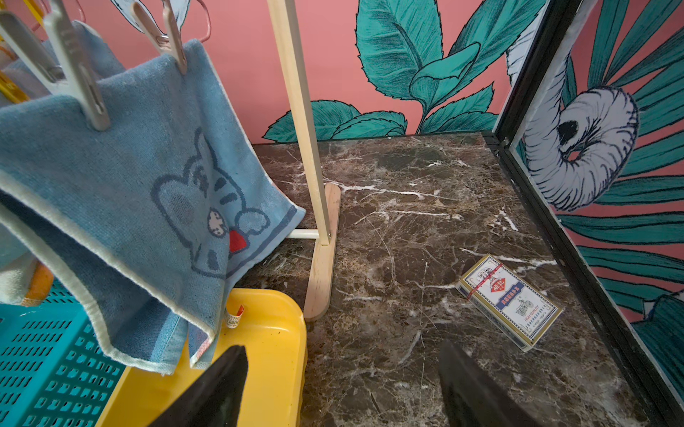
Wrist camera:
Input: Is a small rightward camera yaw a good way to centre the basket at (58, 374)?
Output: no
Input: To hold on to the part of the basket at (58, 374) with a single half-width crop, which side should I cut away, left or right?
Output: right
